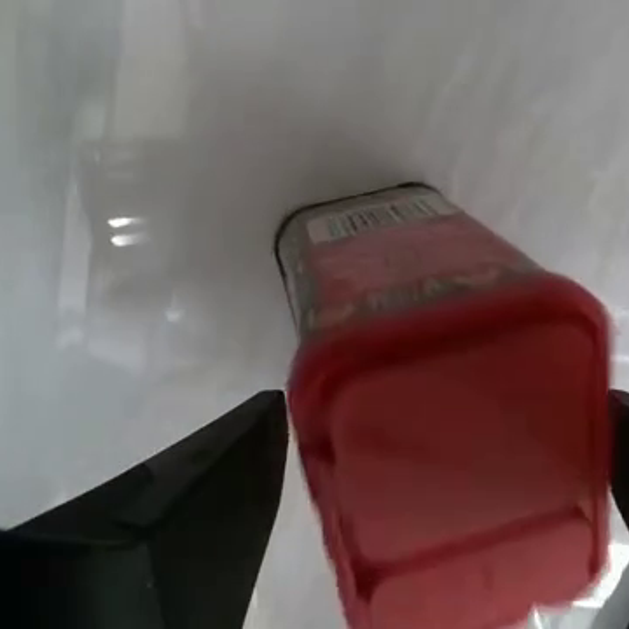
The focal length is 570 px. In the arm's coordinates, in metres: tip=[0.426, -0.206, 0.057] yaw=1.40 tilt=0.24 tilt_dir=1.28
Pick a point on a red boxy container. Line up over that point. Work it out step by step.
Red boxy container: at (428, 374)
Going straight down, the gripper lands at: (449, 413)
Gap right in the picture ≈ -0.011 m
Gap up in the picture ≈ 0.020 m
Picture right, in the arm's axes = (cos(yaw), sin(yaw)) = (cos(1.40), sin(1.40)) = (0.170, 0.985)
Picture up, in the arm's axes = (-sin(yaw), cos(yaw)) = (-0.985, 0.170)
Move = gap right × picture right + gap up × picture up = -0.011 × (0.170, 0.985) + 0.020 × (-0.985, 0.170) = (-0.022, -0.007) m
Target = tip + move = (0.426, -0.206) + (-0.022, -0.007) = (0.404, -0.213) m
Distance to move = √((-0.022)² + (-0.007)²) = 0.023 m
Lined up before moving (within 0.02 m)? 0.023 ≥ 0.02, so no
